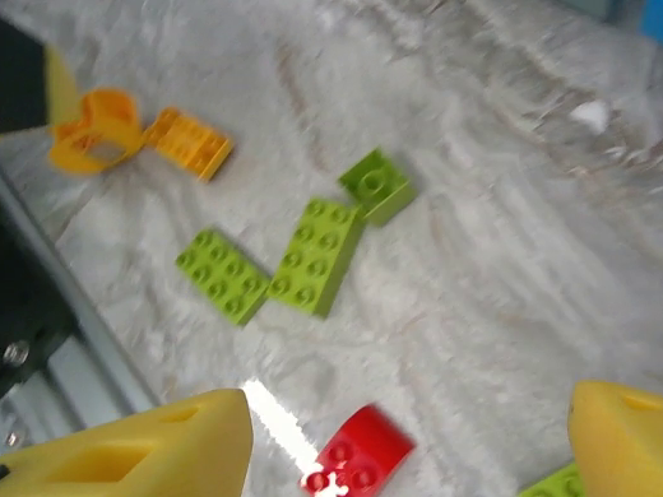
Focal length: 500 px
Prompt: The red brick sits on which side of the fingers, left or right?
Response: Left.

